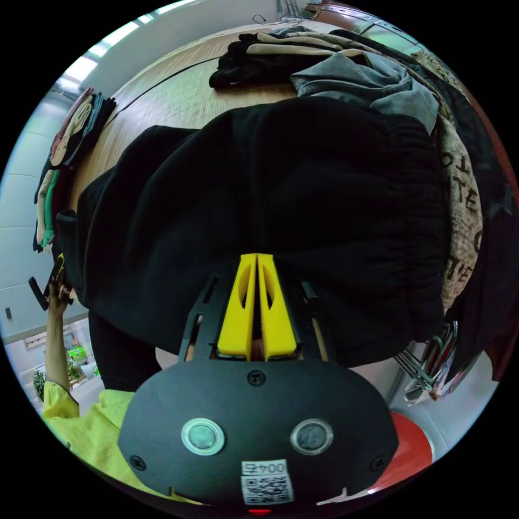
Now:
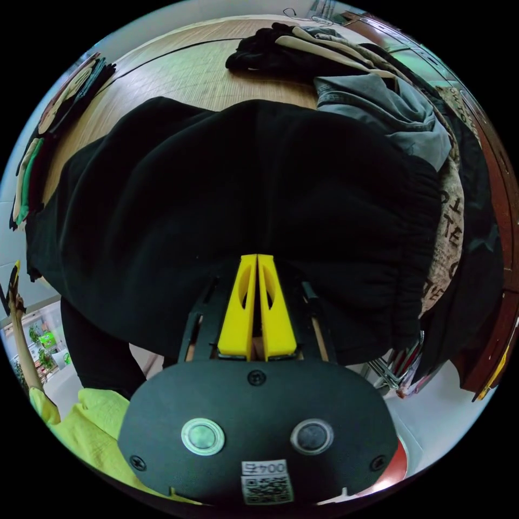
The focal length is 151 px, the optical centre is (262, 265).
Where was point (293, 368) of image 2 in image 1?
on the gripper
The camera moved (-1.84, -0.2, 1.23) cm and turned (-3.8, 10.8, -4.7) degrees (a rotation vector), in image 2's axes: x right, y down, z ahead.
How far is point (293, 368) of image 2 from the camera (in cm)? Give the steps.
Same point in image 1: it moves with the camera, so can't triangulate
Depth ≈ 4.7 cm
